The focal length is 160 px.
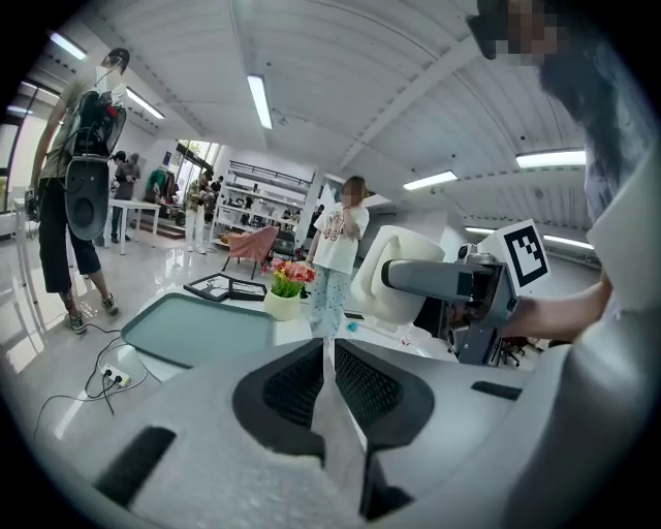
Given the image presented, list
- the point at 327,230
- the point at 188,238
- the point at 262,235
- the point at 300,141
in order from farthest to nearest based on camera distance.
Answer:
1. the point at 300,141
2. the point at 188,238
3. the point at 262,235
4. the point at 327,230

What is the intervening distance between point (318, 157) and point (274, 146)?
3.845 ft

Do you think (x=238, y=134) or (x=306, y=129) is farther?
(x=238, y=134)

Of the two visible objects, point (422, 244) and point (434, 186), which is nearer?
point (422, 244)

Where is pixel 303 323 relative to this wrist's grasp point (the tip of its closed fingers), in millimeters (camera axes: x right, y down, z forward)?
(-97, 142, 373)

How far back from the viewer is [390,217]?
5.651m

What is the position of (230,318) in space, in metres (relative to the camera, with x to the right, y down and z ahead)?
(-0.277, 0.153, 0.379)

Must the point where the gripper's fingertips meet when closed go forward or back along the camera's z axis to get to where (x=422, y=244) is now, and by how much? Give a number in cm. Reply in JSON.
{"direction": "forward", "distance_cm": 2.1}

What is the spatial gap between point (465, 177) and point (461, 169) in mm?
244

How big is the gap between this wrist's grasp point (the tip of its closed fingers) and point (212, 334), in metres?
0.358

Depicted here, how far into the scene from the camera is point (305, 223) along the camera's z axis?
3674 millimetres

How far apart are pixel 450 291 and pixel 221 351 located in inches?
15.51

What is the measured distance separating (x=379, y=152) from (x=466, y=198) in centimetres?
238.2

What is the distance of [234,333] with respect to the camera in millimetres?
333

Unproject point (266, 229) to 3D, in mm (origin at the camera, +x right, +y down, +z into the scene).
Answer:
(-952, -510, 2218)

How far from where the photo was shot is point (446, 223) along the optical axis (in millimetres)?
3896

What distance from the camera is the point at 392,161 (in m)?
2.780

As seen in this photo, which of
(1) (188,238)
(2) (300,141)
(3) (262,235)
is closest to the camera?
(3) (262,235)

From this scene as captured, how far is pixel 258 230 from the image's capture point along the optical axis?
84.09 inches

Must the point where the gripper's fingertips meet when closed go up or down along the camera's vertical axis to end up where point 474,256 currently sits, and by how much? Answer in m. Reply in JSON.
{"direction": "up", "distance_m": 0.061}

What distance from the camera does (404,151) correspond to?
2312 millimetres

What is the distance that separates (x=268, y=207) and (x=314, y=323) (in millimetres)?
2820

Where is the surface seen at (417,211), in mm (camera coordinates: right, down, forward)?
(2943, -1776, 4728)

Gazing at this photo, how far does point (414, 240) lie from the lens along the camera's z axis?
0.134 meters

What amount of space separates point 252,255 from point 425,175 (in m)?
3.716

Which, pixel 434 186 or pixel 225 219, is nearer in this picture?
pixel 434 186

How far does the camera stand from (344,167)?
3.675 m
